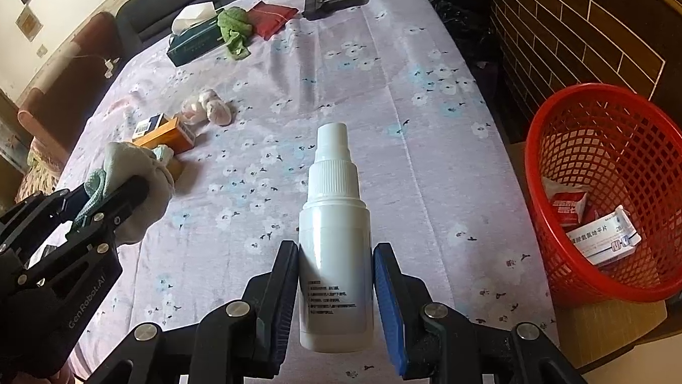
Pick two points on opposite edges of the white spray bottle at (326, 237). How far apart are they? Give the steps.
Physical span ≈ 2.7 cm
Edges: (298, 238), (370, 237)
Apparent span = sqrt((370 - 298)^2 + (238 - 237)^2) = 72 px
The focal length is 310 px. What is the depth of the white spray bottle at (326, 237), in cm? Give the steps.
Depth = focal length * physical span / apparent span = 310 * 2.7 / 72 = 11.6 cm
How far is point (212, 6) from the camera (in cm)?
54.2
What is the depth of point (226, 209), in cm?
32.6
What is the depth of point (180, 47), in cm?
56.9
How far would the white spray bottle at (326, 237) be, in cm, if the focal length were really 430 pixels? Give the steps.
Depth = focal length * physical span / apparent span = 430 * 2.7 / 72 = 16.1 cm
